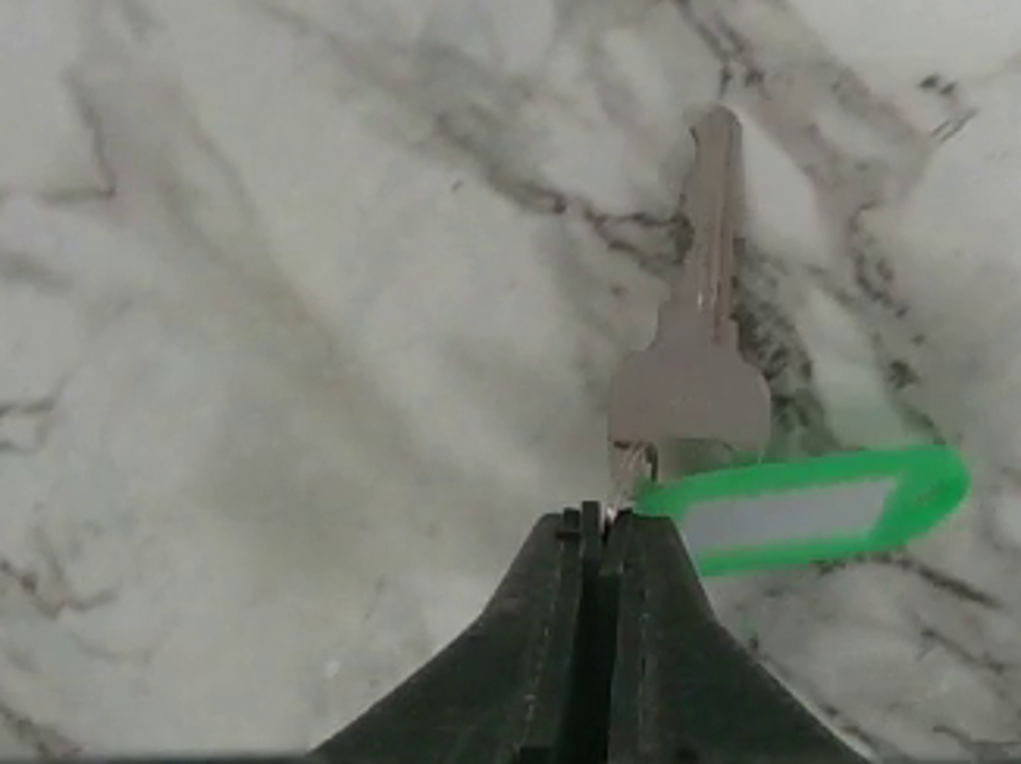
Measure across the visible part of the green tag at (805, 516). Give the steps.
Actual size ≈ 1.4 cm
Edge pixels: (799, 461), (810, 557)
Apparent size = √((810 − 799)² + (557 − 461)²) = 97 px
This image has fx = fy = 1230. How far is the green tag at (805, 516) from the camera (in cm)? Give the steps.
Distance = focal length × actual size ÷ apparent size = 1230 × 1.4 ÷ 97 = 17.8 cm
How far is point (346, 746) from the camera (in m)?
0.081
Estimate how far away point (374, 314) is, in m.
0.178
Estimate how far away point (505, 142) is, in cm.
16.9
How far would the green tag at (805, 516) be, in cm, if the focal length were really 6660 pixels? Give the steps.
Distance = focal length × actual size ÷ apparent size = 6660 × 1.4 ÷ 97 = 96.1 cm
